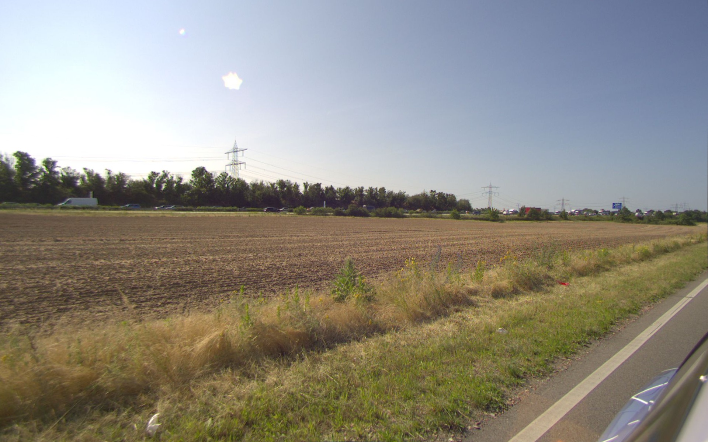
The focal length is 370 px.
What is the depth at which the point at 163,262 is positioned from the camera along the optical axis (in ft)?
39.2

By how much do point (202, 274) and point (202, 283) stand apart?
3.39 ft

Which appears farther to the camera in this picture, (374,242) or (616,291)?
(374,242)

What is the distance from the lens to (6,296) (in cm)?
721

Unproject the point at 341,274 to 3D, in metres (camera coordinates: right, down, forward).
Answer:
(-0.22, 1.63, 10.77)

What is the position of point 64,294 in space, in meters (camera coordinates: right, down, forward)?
(-5.84, 1.54, 7.50)

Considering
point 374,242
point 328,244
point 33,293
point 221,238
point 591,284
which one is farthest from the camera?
point 221,238

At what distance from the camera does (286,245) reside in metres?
19.1

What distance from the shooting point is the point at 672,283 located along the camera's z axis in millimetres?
8483

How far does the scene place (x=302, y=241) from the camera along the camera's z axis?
21276mm

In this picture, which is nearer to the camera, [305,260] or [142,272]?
[142,272]

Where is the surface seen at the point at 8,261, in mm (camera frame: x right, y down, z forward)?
(-10469, 1314, 11246)

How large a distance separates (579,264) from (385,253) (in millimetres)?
7541

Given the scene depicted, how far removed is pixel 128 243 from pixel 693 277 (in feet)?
72.4

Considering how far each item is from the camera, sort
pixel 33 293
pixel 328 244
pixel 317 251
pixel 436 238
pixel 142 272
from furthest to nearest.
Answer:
1. pixel 436 238
2. pixel 328 244
3. pixel 317 251
4. pixel 142 272
5. pixel 33 293

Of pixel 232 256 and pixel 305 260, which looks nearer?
pixel 305 260

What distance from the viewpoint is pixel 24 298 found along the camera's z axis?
720 centimetres

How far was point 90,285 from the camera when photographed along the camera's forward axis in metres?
8.32

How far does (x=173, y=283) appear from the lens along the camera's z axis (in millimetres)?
8859

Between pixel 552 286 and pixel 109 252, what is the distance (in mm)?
15162

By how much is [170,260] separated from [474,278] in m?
9.78

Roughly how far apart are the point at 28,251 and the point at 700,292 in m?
20.1

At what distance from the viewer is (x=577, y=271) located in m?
10.2
